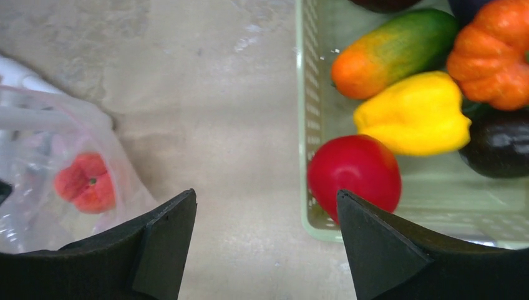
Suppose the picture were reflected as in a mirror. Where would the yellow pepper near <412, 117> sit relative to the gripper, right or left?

Left.

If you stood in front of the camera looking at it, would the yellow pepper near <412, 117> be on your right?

No.

